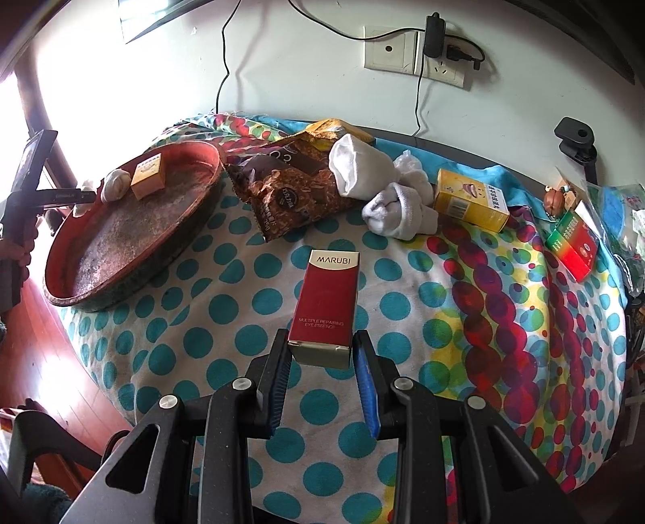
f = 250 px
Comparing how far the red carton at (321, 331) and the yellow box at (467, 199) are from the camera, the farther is the yellow box.
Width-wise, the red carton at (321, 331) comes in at 0.028 m.
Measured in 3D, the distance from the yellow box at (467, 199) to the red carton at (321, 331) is 0.216 m.
